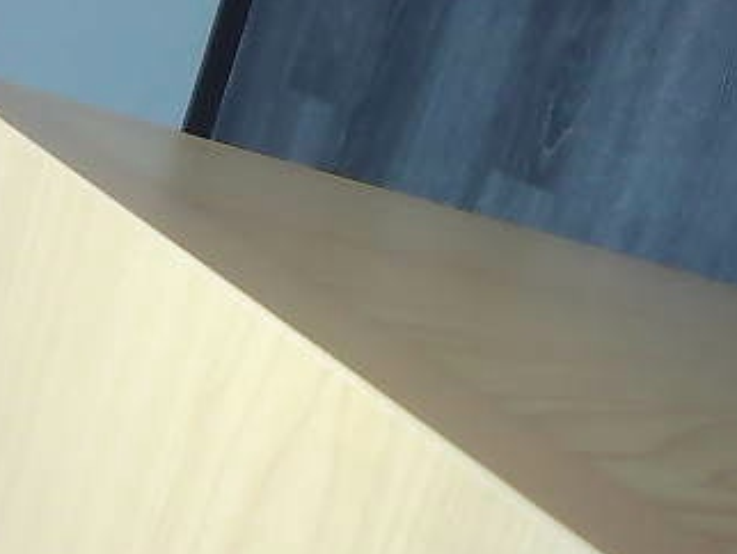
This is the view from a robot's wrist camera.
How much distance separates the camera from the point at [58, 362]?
Somewhere near 32.8 centimetres.
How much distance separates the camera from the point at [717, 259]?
Somewhere near 105.5 centimetres.
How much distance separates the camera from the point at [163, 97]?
Somewhere near 179.0 centimetres.
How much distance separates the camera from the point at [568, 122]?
Somewhere near 124.8 centimetres.
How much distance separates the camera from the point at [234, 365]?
Somewhere near 25.0 centimetres.
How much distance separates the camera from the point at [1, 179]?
Somewhere near 39.3 centimetres.
